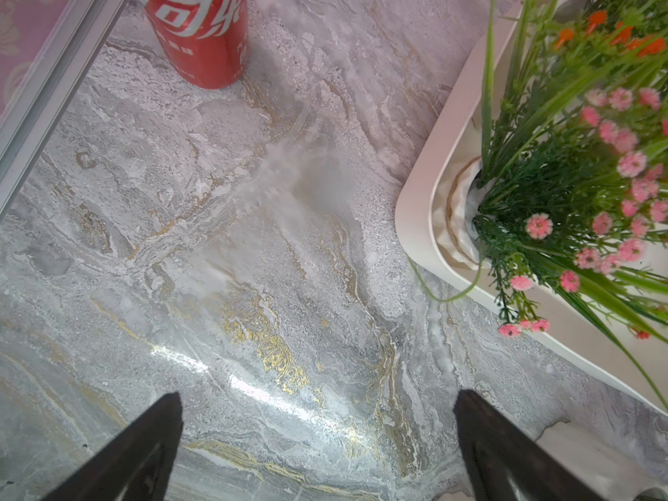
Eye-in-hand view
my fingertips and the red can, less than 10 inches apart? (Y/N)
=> Y
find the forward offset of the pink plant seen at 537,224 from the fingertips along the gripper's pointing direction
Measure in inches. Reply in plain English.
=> Around 2.7 inches to go.
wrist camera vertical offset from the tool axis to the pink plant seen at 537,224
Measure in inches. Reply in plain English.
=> That's 1.3 inches up, gripper frame.
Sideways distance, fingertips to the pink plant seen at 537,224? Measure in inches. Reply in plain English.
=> Estimate: 4.3 inches right.
